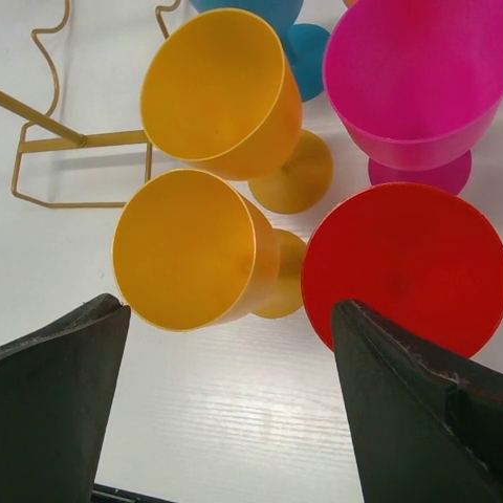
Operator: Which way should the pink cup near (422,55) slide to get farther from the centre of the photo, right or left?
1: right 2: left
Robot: 1
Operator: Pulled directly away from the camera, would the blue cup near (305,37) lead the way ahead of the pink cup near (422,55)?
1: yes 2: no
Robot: 1
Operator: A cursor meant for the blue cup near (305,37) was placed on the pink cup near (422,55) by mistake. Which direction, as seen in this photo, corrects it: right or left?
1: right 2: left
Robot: 2
